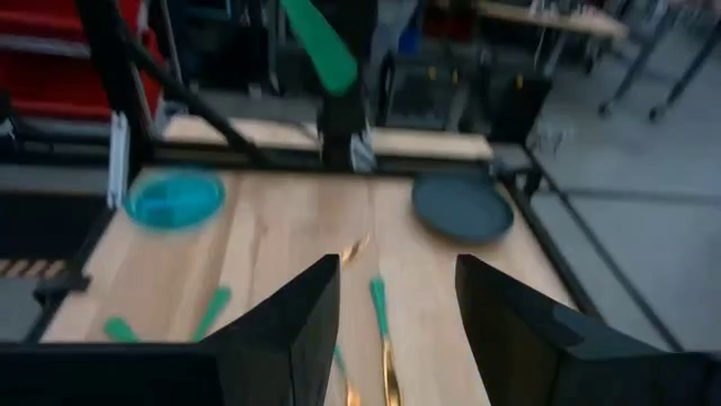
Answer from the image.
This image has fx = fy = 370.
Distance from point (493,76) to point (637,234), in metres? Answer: About 1.390 m.
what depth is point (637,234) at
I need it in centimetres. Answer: That's 220.2 cm.
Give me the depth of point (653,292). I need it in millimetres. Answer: It's roughly 1838 mm from the lens.
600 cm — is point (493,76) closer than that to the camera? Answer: yes
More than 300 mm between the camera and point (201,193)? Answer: yes
